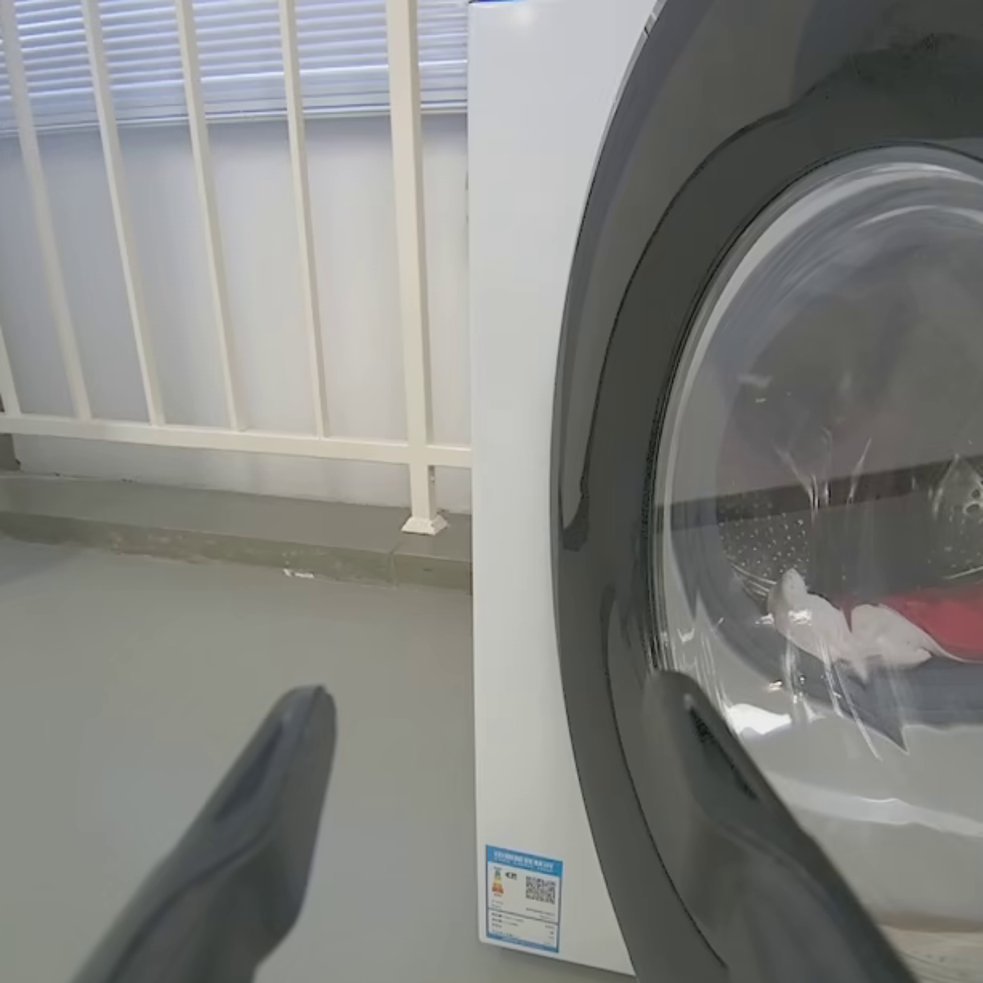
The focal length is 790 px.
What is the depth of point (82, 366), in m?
1.326
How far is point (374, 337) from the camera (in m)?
1.187
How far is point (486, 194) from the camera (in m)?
0.427
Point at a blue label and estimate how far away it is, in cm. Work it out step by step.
Location: (521, 897)
Edges: (485, 899), (562, 901)
Apparent span = √((562 − 485)² + (901 − 899)²) = 77 px
True span ≈ 6.3 cm
Distance = focal length × true span / apparent span = 790 × 6.3 / 77 = 64.6 cm
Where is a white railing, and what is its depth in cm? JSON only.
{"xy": [207, 242], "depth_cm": 114.8}
